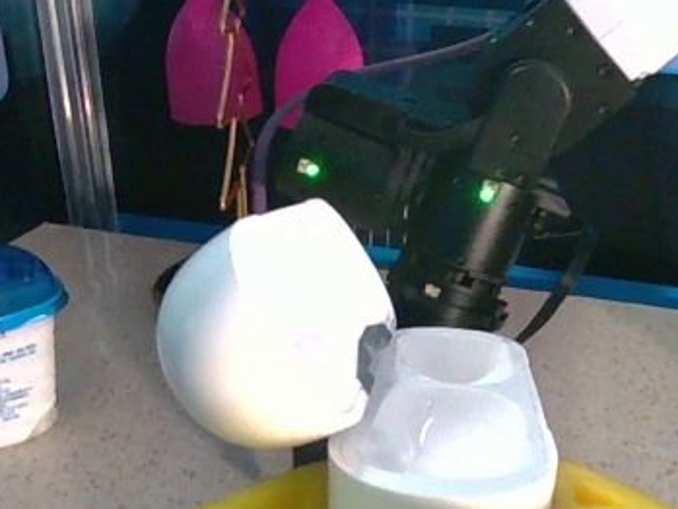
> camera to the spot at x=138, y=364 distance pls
59.3 centimetres
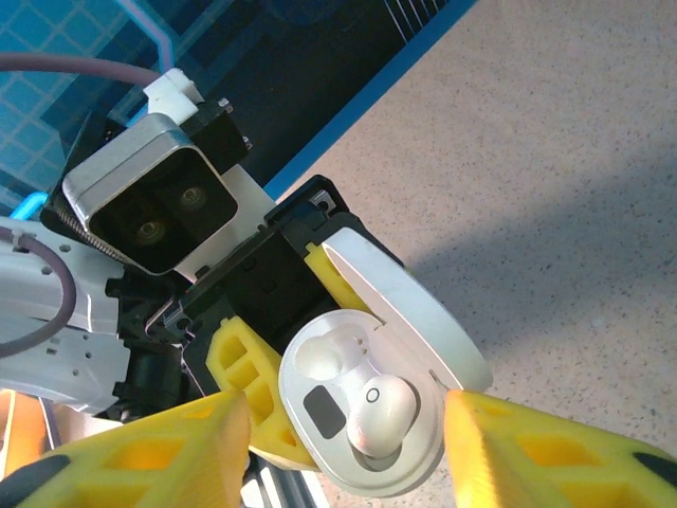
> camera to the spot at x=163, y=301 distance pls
27.7 centimetres
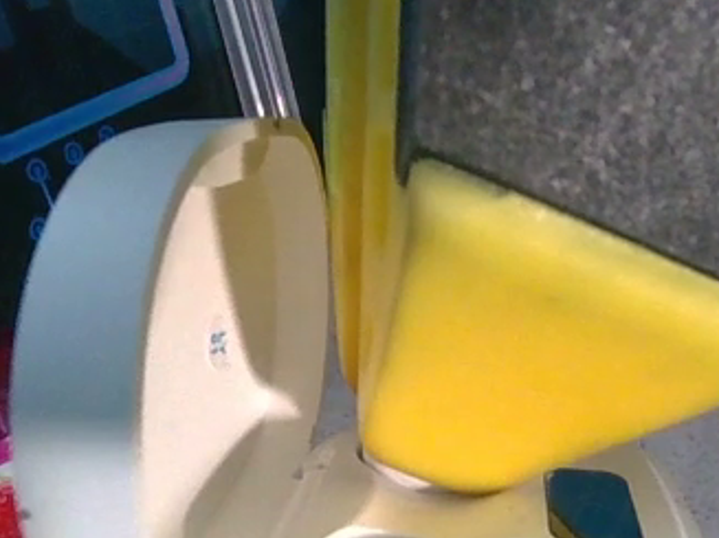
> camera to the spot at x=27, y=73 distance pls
65.7 centimetres
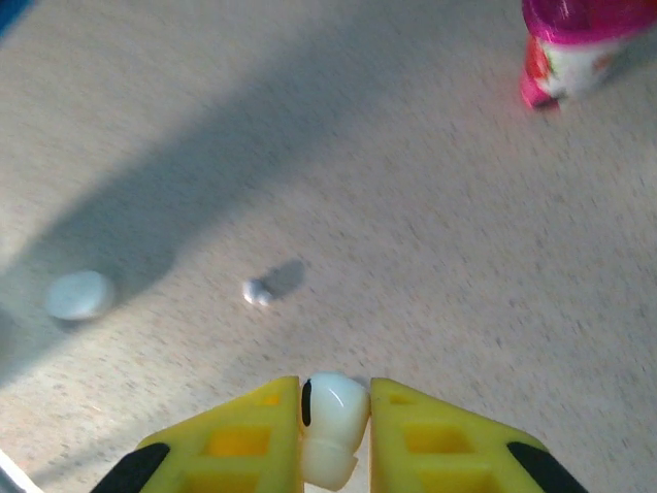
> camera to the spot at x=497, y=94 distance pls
37.0 centimetres
